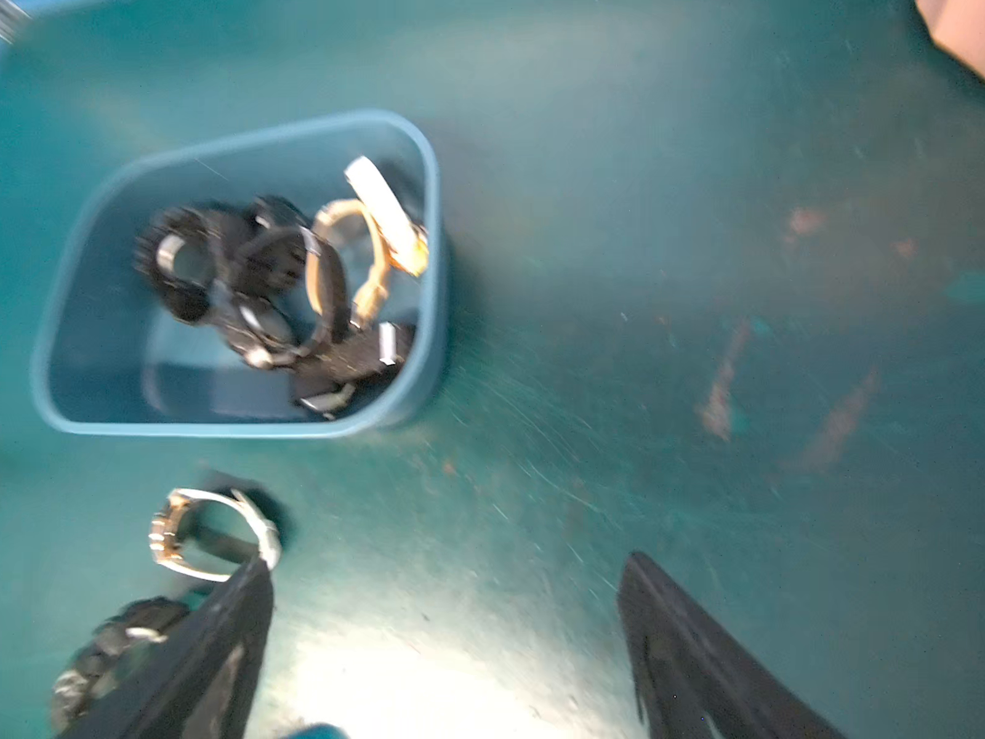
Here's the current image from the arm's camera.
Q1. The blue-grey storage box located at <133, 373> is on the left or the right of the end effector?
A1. The answer is left.

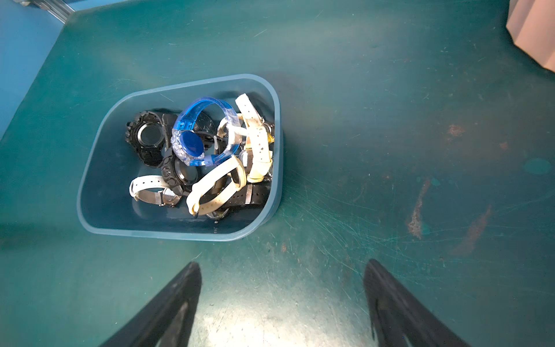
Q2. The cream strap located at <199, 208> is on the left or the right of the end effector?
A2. The answer is left.

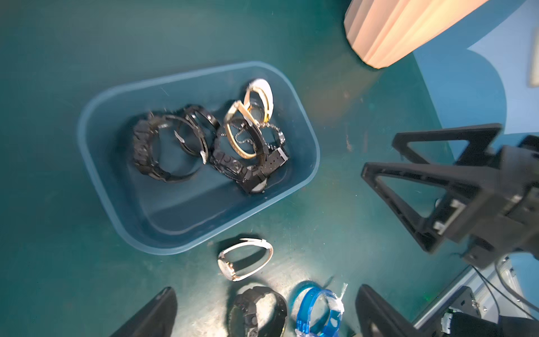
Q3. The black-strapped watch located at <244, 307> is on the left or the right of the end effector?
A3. The answer is left.

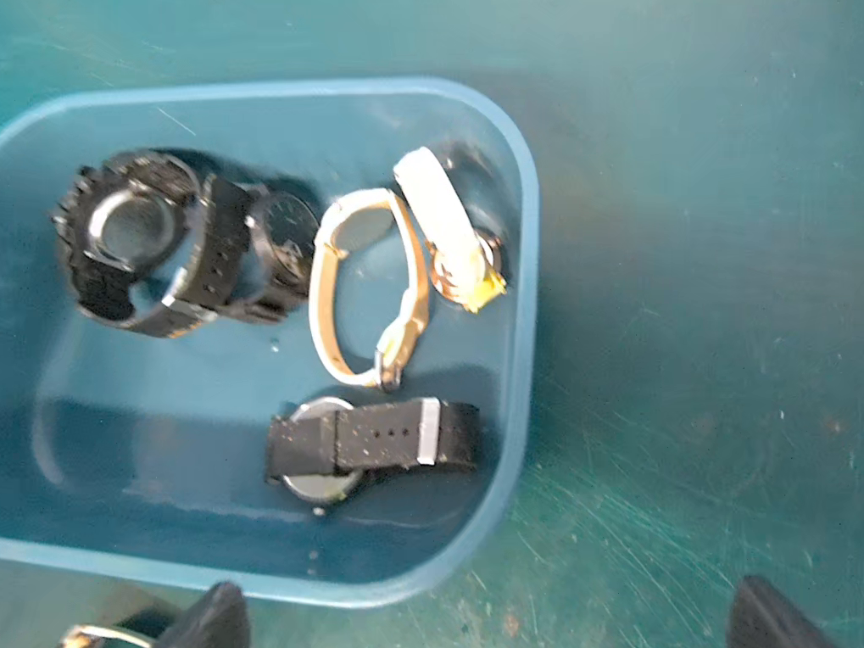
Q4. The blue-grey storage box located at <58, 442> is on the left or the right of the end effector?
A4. The answer is left.

